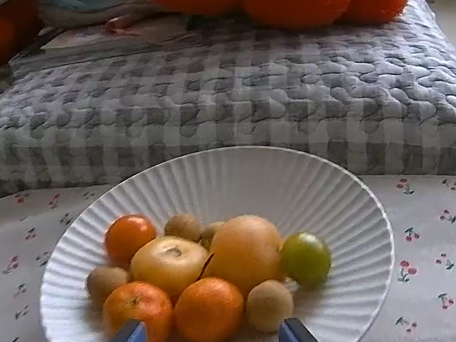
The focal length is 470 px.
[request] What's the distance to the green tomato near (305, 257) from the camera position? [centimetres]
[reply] 25.3 centimetres
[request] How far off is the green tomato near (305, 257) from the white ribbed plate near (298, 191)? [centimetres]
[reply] 7.6 centimetres
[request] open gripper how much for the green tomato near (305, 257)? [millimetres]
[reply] 28 millimetres
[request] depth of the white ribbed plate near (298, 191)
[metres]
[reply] 0.317 metres
